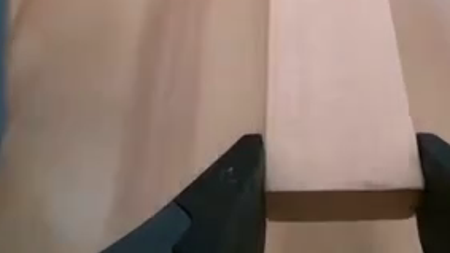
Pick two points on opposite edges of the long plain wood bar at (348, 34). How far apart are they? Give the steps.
Physical size ~ 3.1 cm
Endpoints: (267, 37), (395, 33)
Size in pixels = sqrt((395 - 267)**2 + (37 - 33)**2) = 128 px
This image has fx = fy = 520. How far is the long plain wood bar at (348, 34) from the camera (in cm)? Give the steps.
Distance from the camera = focal length * physical size / size in pixels = 520 * 3.1 / 128 = 12.6 cm
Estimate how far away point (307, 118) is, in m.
0.108
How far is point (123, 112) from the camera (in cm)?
17.0
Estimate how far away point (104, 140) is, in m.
0.160
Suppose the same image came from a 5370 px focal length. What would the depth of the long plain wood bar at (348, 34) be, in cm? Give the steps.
Distance from the camera = focal length * physical size / size in pixels = 5370 * 3.1 / 128 = 130.1 cm
